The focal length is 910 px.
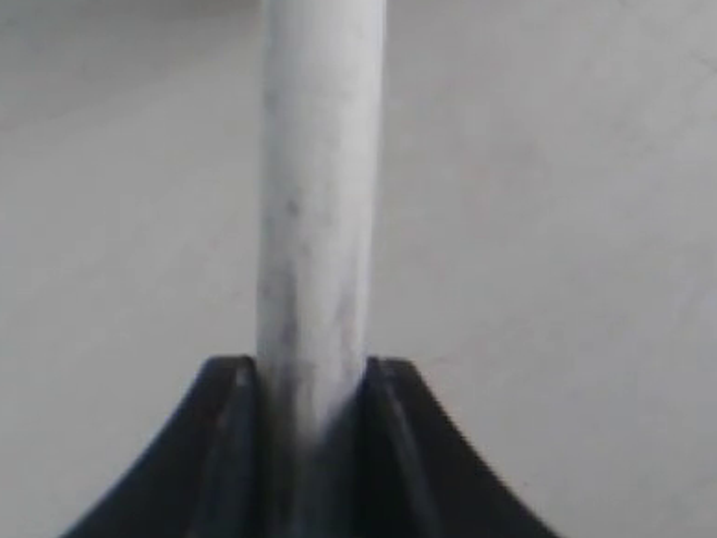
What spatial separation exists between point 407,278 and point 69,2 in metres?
0.148

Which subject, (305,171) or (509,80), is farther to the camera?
(509,80)

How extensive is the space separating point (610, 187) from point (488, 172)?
0.036m

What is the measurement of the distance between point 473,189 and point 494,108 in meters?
0.026

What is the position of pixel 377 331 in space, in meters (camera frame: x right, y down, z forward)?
(0.006, 0.020, 0.290)

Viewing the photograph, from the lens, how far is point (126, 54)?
298 millimetres

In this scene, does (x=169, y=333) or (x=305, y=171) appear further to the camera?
(x=169, y=333)

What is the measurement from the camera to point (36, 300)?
12.06 inches

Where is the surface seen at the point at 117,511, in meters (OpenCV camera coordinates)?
(-0.021, 0.021, 0.081)

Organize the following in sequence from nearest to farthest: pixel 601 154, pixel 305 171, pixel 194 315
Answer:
pixel 305 171 < pixel 601 154 < pixel 194 315

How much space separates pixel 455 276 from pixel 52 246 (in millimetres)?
135

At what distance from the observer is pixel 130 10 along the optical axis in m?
0.297

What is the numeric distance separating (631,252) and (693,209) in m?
0.022

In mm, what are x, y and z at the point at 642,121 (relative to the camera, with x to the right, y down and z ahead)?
(85, -45, 276)

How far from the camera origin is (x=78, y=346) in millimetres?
305

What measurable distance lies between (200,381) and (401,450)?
2.7cm

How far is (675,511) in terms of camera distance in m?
0.280

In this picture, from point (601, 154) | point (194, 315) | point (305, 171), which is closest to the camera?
point (305, 171)

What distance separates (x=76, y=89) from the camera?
0.301 metres

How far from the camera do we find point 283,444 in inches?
4.13

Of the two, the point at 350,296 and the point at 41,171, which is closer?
the point at 350,296

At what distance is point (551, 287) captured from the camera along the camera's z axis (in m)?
0.282

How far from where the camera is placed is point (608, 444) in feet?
0.925
